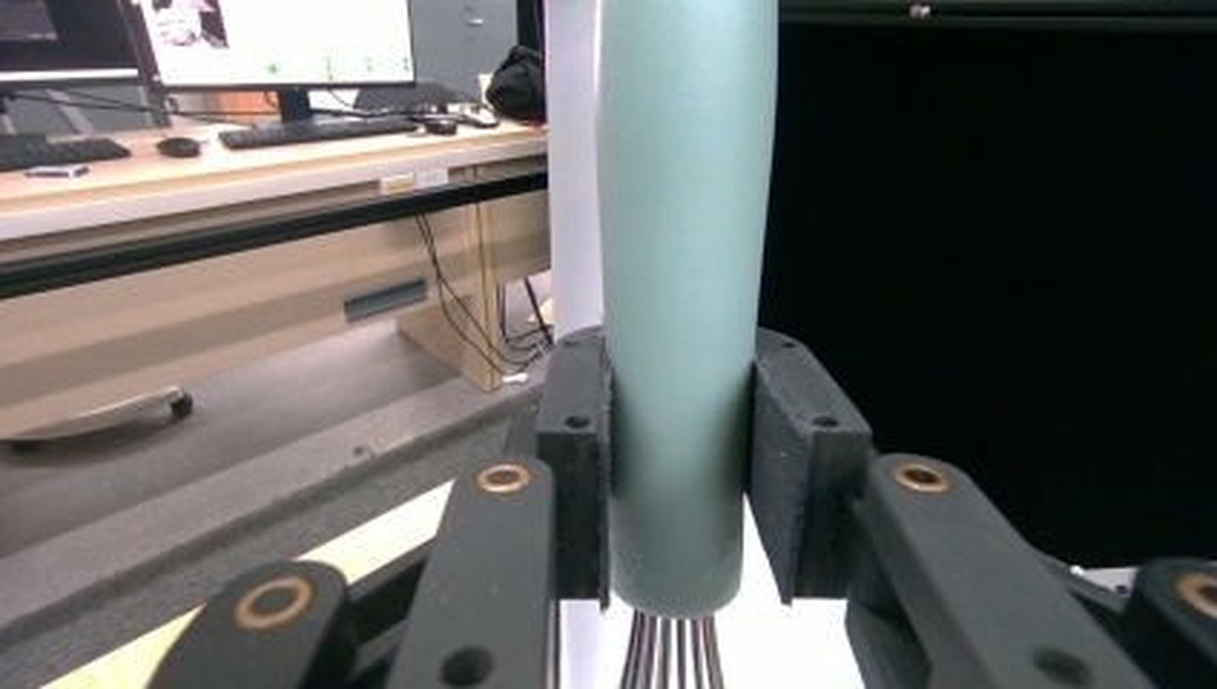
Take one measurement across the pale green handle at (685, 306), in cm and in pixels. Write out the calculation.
Physical size ≈ 2.3 cm
Edges: (605, 304), (754, 309)
Size in pixels = √((754 - 605)² + (309 - 304)²) = 149 px
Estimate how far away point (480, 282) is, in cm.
167.7
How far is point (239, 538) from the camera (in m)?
1.35
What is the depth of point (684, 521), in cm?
10.2
